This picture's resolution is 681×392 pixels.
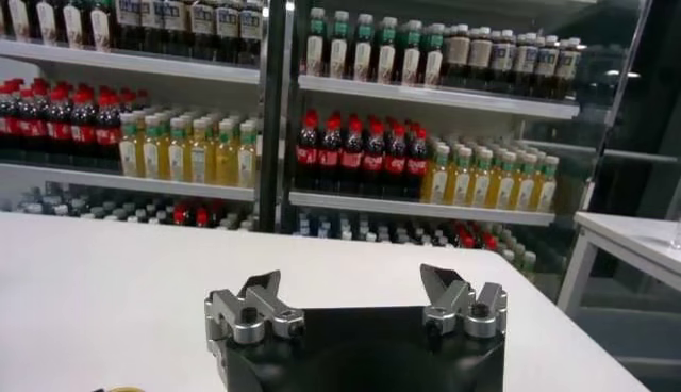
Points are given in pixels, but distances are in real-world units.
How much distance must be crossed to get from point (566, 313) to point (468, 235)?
361mm

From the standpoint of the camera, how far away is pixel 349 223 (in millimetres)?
1311

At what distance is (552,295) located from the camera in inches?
44.88

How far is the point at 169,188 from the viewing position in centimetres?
107.9

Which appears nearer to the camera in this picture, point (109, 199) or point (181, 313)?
point (181, 313)

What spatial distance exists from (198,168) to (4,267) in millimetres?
675

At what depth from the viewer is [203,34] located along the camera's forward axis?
1.024m

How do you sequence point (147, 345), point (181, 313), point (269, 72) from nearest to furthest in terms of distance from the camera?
1. point (147, 345)
2. point (181, 313)
3. point (269, 72)

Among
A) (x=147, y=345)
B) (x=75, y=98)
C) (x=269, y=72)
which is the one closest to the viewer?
(x=147, y=345)

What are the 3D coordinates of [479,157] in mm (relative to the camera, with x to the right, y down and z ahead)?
(427, -136, 1116)

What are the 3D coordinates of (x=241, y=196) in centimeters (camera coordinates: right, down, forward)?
(-32.1, -1.1, 109.3)

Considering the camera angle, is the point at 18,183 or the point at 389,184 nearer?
the point at 389,184

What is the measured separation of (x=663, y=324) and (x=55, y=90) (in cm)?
289.6

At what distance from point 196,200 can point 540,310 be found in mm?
1116

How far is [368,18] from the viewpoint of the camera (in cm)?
103.2

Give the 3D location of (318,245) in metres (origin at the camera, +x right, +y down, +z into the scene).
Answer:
(-0.045, 0.078, 0.610)

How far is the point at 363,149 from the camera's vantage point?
112.1cm

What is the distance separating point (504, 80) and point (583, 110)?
0.257 metres

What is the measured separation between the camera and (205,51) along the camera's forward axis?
3.420 ft

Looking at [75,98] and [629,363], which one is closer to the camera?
[75,98]

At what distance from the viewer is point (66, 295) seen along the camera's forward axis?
0.409m

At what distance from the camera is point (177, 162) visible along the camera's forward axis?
1087 mm

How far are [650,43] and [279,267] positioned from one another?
2230 millimetres
